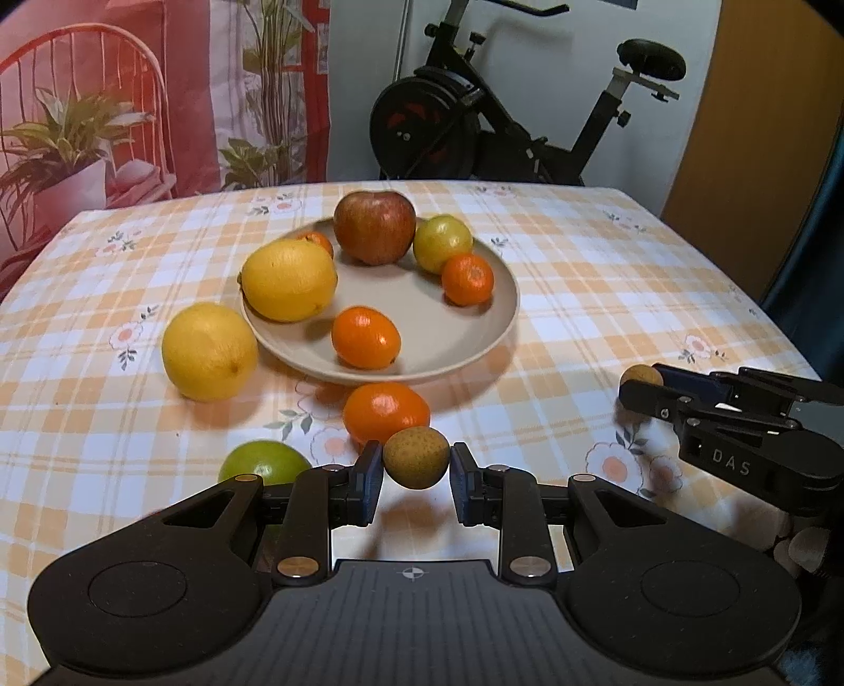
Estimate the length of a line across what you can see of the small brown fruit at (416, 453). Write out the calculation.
True size: about 2.4 cm
Edge pixels: (416, 426), (416, 489)
Apparent size = 489 - 426 = 63 px
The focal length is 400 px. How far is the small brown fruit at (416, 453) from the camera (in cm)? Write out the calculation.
Distance from the camera = focal length * true size / apparent size = 400 * 2.4 / 63 = 15.2 cm
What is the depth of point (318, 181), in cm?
102.5
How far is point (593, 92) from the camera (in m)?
1.043
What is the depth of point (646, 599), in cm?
4.6
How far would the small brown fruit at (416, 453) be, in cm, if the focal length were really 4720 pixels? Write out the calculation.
Distance from the camera = focal length * true size / apparent size = 4720 * 2.4 / 63 = 179.8 cm
